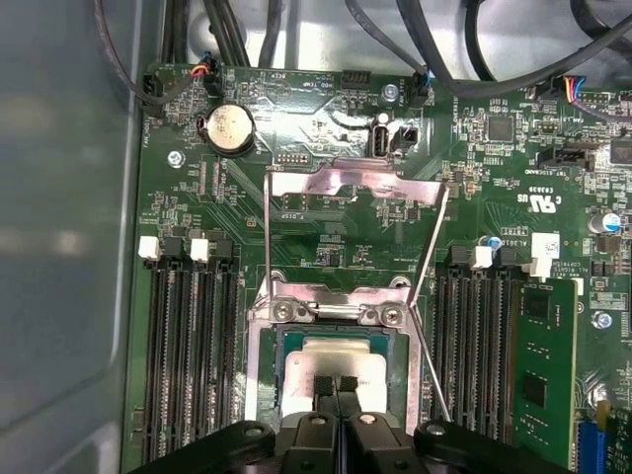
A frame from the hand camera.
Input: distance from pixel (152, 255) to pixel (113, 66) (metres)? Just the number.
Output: 0.072
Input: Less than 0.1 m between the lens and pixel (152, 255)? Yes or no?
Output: No.
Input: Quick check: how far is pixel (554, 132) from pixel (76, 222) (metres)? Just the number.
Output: 0.203
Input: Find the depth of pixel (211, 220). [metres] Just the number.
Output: 0.174
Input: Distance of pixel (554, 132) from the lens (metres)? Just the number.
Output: 0.180
